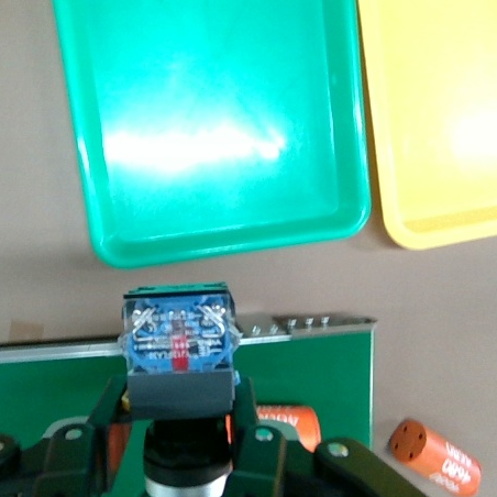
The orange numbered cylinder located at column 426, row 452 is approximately 4.2 centimeters in width.
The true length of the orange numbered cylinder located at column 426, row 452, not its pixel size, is 10.0 centimeters.
